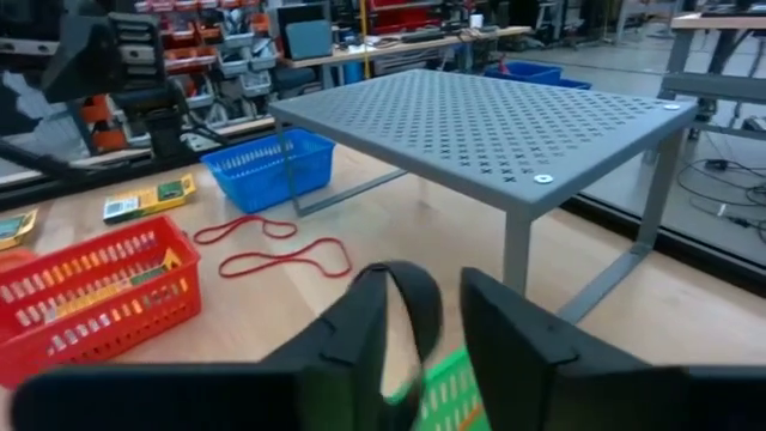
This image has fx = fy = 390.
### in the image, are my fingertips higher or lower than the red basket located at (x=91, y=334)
higher

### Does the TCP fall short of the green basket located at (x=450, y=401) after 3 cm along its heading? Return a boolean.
true

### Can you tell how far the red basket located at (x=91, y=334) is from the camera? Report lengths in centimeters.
28.0

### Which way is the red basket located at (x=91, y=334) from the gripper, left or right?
left

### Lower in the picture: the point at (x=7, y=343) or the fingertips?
the point at (x=7, y=343)

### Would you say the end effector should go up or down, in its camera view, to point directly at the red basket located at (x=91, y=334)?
down

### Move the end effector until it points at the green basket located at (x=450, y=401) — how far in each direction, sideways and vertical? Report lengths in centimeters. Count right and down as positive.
(2.5, 11.1)

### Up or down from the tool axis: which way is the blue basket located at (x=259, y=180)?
down

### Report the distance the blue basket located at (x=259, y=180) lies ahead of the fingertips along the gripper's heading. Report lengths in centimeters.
36.0

